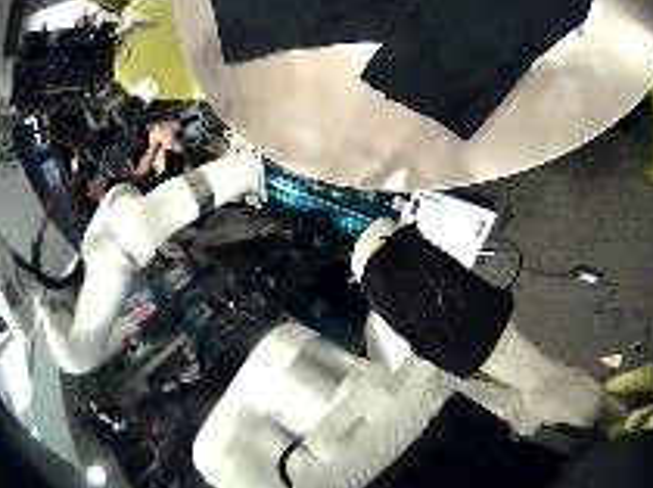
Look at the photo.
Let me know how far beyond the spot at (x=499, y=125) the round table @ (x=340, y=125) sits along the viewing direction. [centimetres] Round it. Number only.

11

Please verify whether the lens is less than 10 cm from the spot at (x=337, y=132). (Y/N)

N.

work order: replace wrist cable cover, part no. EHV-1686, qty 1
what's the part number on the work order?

EHV-1686

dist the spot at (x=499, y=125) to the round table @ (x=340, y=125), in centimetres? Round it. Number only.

19

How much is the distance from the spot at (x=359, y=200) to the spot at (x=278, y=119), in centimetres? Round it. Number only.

20

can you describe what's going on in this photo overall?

it's a blurry view of a cluttered workspace with white, jointed robot arm parts and a big pale rounded surface with black patches at the top. a shiny teal item sits near the middle by a white boxy thing, and a jumble of dark odds and ends fills the left side. the floor on the right is grey with a thin cable on it.

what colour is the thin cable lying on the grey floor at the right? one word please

black

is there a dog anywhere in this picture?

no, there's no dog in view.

